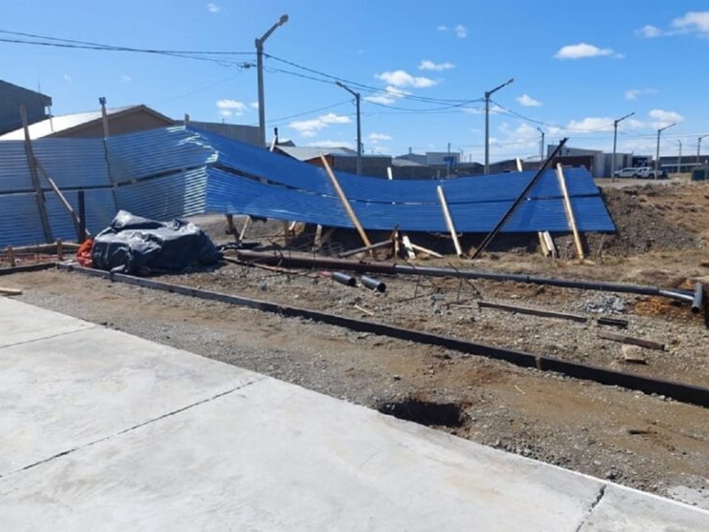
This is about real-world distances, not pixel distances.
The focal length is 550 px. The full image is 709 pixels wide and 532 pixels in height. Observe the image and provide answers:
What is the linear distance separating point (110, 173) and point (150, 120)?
1175cm

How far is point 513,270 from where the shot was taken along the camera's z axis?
11.2m

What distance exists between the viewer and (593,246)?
13.9m

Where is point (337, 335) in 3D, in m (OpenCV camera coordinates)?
(-0.21, 0.86, 6.83)

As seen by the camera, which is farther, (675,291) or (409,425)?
(675,291)

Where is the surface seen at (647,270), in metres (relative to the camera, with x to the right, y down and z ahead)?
(5.58, 0.09, 10.46)

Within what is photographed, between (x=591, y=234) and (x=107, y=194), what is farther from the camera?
(x=107, y=194)

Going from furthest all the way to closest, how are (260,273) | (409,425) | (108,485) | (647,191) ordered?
(647,191) > (260,273) > (409,425) > (108,485)

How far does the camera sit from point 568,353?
5912 mm

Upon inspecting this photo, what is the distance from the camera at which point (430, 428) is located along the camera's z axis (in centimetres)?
420

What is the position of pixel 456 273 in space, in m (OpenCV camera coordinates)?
(1.84, 0.14, 9.98)

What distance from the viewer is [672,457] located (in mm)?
3808

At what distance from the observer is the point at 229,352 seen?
6.12 metres

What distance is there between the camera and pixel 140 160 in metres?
17.2

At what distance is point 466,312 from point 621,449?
406 centimetres

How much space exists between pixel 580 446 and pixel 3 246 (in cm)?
1543

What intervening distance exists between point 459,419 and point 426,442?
70 cm

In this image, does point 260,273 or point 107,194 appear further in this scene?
point 107,194

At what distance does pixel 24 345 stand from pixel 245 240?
10920 mm

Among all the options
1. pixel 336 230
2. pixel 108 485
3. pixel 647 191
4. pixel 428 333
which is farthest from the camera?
pixel 647 191

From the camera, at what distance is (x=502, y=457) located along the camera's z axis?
3.73 meters

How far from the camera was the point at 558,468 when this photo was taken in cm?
357

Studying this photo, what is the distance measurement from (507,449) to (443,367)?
1689mm
